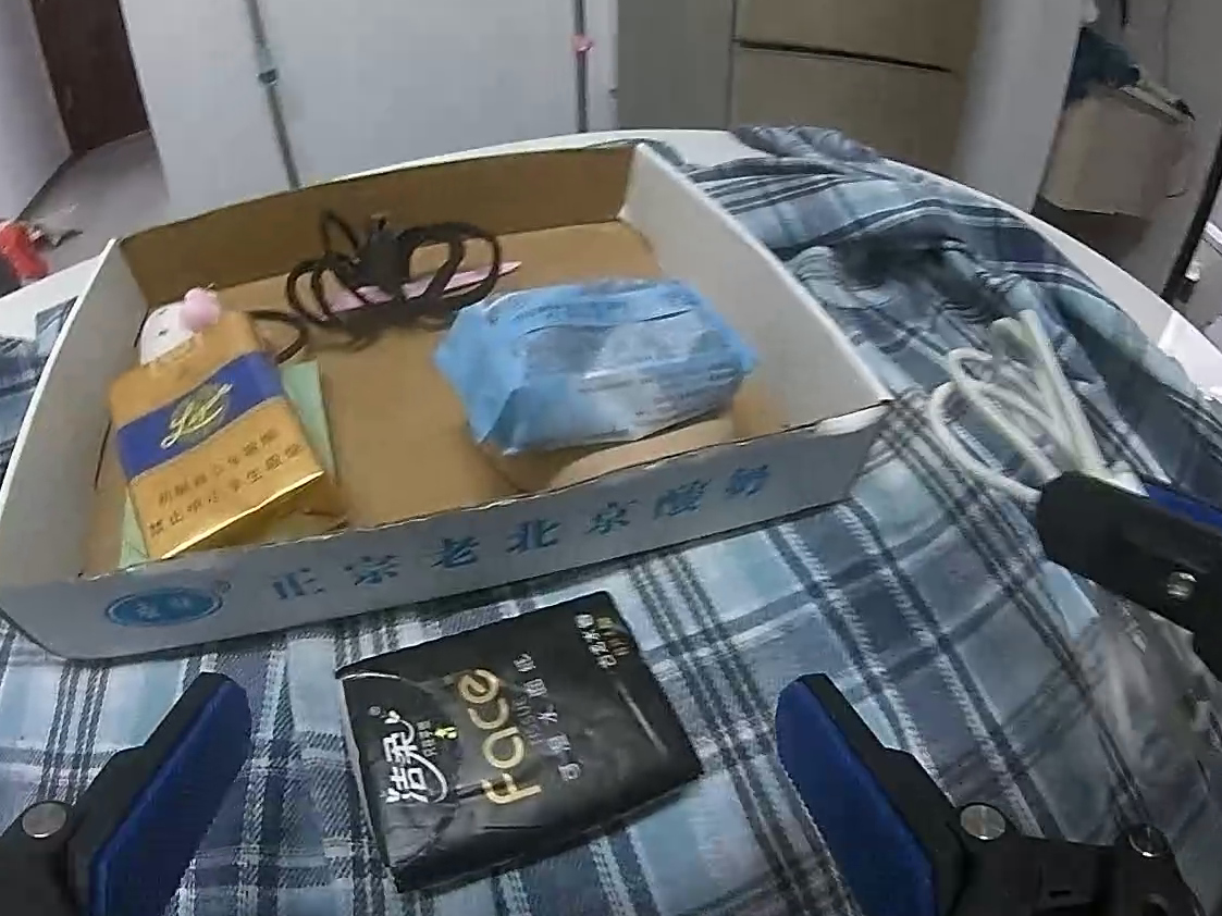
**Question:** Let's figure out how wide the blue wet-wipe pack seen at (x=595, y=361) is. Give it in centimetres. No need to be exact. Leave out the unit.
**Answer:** 4

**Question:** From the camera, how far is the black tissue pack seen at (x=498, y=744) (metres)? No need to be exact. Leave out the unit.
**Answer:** 0.12

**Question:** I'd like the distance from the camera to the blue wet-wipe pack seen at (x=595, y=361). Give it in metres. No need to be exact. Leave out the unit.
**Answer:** 0.17

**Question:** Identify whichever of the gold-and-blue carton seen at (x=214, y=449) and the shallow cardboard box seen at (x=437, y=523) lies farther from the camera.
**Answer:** gold-and-blue carton

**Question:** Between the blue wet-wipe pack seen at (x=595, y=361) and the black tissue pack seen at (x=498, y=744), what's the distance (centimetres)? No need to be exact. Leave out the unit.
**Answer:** 10

